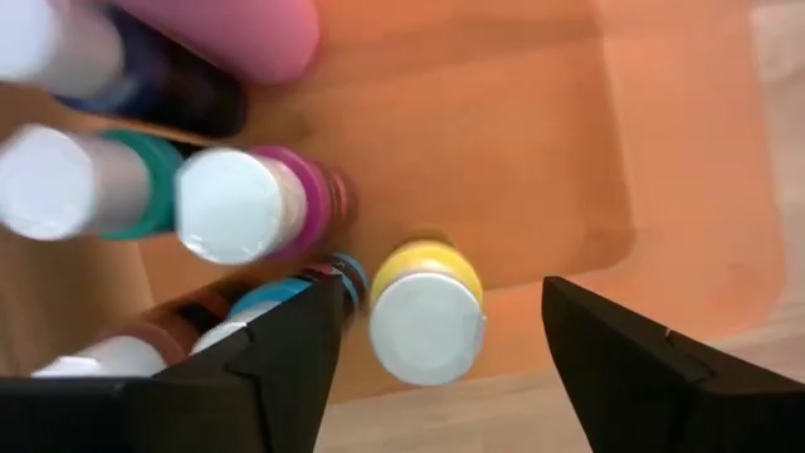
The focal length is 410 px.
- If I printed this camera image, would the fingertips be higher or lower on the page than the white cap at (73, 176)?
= lower
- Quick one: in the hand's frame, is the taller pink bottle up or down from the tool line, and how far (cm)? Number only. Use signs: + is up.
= 7.1
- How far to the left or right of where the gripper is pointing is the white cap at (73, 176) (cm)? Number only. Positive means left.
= 8.9
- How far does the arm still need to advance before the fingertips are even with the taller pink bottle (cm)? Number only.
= 6.0
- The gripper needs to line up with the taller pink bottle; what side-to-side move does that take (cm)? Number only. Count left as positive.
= 6.3
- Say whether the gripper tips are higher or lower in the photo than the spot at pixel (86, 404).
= higher
